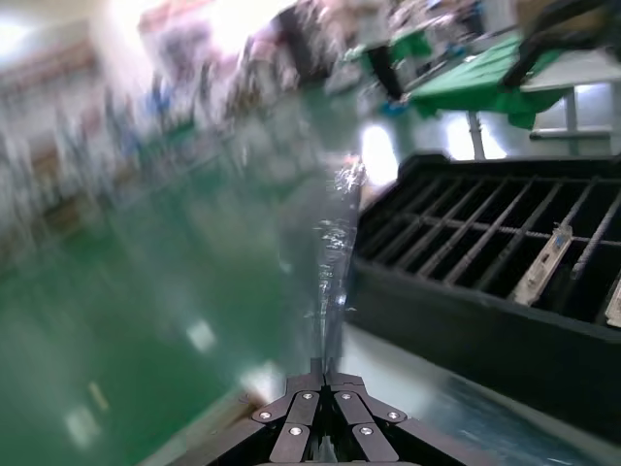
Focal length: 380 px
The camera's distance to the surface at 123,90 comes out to 5.14 meters.
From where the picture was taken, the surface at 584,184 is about 0.52 meters away.
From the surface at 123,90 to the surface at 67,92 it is 0.69 meters.
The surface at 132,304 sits 2.72 meters from the camera.
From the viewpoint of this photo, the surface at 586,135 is 2.09 meters away.
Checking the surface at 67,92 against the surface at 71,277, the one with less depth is the surface at 71,277.
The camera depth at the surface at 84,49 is 4.90 meters.
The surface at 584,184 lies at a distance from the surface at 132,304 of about 2.81 meters.
